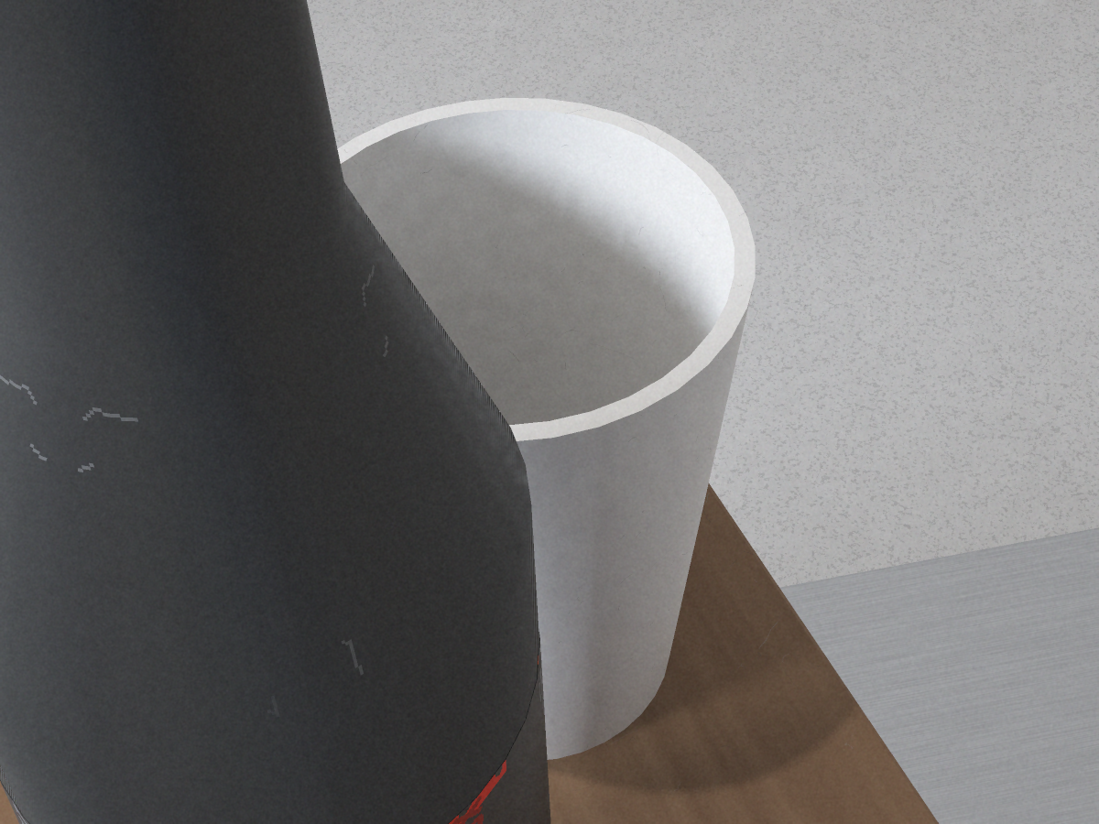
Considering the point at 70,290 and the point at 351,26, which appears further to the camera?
the point at 351,26

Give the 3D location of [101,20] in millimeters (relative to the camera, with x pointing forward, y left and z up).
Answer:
(131, 30, 27)

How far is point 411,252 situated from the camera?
31.4cm

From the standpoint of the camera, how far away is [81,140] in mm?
138

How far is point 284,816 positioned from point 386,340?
46 mm

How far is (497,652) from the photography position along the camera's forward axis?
18.7cm

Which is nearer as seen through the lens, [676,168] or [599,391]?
[676,168]

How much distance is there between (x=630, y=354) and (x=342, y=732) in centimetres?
15.9

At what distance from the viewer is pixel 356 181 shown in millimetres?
298

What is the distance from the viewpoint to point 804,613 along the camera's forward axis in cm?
57.1

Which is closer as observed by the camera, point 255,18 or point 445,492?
point 255,18

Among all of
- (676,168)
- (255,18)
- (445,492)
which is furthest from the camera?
(676,168)

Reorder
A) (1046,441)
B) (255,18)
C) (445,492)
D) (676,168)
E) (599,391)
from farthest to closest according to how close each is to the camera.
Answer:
(1046,441)
(599,391)
(676,168)
(445,492)
(255,18)

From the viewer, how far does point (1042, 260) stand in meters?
1.54

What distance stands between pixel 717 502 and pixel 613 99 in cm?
135.2

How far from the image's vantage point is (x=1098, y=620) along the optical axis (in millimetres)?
567

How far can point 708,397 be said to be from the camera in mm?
272

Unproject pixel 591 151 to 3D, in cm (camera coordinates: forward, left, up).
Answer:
(30.4, -0.7, 4.1)

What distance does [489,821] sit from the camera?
0.667 ft

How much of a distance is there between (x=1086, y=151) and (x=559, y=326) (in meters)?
1.39

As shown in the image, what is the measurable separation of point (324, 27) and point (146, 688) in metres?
1.66

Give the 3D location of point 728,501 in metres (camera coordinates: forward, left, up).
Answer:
(1.383, -0.128, -0.064)
